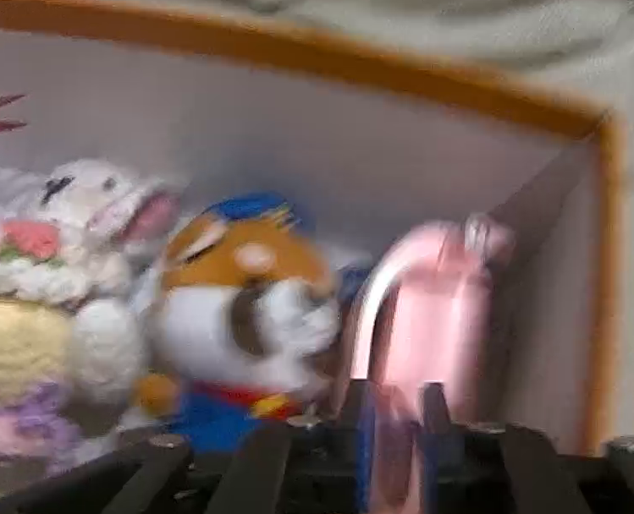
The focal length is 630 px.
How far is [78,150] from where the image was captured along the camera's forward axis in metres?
0.24

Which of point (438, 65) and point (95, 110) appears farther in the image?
point (95, 110)

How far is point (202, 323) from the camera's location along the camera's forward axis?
19.0 cm

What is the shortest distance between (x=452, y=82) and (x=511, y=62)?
0.501 ft

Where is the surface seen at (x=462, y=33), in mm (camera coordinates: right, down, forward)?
(72, -115, 303)

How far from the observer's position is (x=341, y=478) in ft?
0.29

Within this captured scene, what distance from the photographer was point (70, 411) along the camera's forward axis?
0.19m

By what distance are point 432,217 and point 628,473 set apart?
0.510ft

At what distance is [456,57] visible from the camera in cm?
30.1

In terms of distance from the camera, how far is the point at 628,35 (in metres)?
0.30

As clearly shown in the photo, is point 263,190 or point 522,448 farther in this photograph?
point 263,190

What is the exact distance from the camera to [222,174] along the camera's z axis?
22.8 centimetres

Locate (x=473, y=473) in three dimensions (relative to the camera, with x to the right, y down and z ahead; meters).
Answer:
(0.022, 0.032, 0.087)

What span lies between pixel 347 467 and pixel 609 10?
29.3 centimetres

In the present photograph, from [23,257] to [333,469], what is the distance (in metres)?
0.13

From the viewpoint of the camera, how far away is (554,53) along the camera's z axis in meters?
0.29

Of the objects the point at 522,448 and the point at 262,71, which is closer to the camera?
the point at 522,448

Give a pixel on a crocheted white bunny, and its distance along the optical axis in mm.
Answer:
(71, 217), 205 mm

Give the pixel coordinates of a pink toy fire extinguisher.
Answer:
[435, 302]
